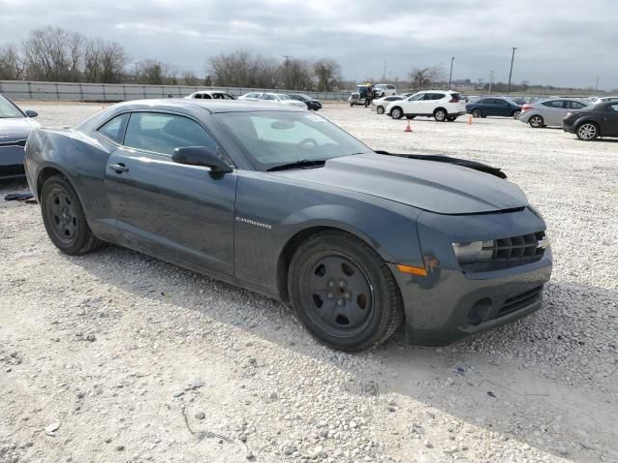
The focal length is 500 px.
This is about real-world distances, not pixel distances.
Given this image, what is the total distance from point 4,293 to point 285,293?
2.32 meters

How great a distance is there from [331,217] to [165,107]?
2.02 m

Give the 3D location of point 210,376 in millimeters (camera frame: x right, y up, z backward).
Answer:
(-566, -834, -2904)

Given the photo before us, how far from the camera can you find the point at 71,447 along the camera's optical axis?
2330mm

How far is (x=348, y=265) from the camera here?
3008 mm

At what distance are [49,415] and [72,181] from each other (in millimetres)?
2529

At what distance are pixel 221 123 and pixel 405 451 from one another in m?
2.54

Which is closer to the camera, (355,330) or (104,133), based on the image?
(355,330)

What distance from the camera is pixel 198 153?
336cm

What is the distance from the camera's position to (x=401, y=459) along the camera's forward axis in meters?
2.28

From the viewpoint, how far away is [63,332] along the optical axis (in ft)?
11.1

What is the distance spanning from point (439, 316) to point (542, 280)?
845mm

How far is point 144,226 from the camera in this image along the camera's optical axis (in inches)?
158

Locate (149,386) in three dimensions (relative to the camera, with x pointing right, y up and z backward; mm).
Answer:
(-881, -860, -2789)

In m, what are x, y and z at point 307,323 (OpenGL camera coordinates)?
(-0.01, -0.59, -3.25)

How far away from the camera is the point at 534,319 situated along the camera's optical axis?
143 inches

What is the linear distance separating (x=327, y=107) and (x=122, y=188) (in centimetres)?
4821

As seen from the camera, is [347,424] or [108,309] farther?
[108,309]

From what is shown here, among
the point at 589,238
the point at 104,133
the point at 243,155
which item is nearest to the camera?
the point at 243,155

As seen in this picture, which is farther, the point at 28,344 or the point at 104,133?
the point at 104,133

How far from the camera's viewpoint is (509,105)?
1235 inches

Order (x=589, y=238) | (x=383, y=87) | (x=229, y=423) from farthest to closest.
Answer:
(x=383, y=87), (x=589, y=238), (x=229, y=423)

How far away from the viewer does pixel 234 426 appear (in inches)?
97.5
